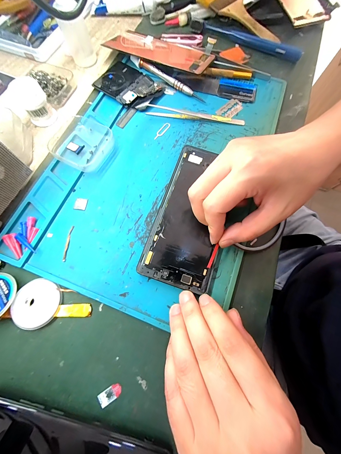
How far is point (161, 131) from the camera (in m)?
0.243
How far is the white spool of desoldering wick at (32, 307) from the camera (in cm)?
17.4
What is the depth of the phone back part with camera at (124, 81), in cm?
26.2
